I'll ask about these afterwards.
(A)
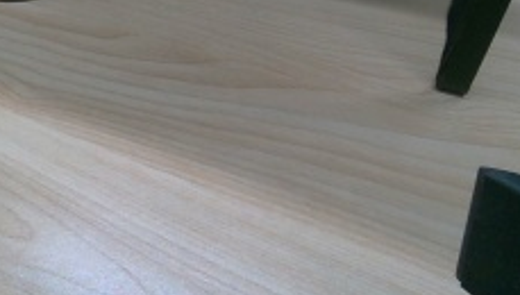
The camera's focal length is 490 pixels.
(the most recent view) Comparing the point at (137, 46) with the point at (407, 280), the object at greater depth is the point at (137, 46).
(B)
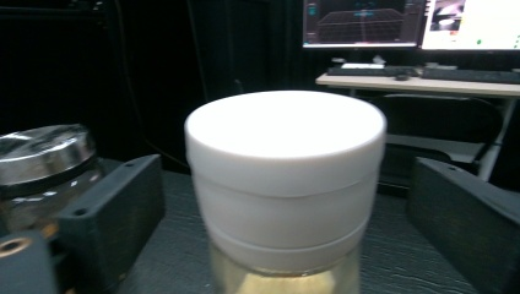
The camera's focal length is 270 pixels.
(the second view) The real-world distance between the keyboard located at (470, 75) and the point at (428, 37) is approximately 336 mm.
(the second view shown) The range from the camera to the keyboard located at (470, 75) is 1355 mm.
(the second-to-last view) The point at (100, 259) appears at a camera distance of 118 mm.
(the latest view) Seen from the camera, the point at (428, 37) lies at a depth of 1530 mm.
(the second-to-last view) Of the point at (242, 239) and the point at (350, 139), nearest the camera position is the point at (242, 239).
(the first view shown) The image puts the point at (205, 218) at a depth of 134 mm.
